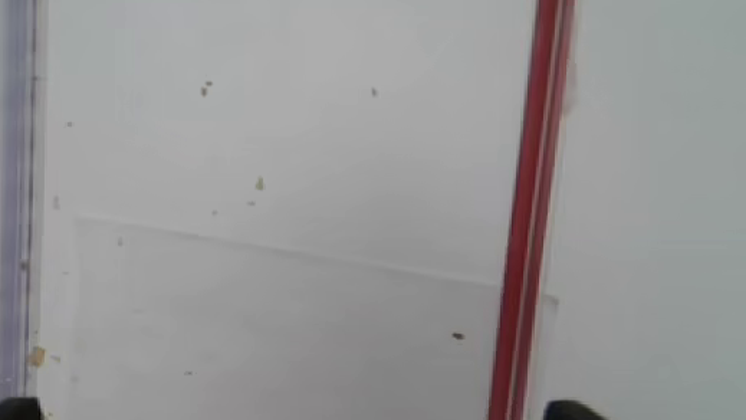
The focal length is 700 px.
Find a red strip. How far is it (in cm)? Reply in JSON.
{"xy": [526, 282], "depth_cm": 21.8}
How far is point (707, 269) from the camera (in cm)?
21.1
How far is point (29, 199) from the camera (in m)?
0.235
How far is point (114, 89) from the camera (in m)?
0.227
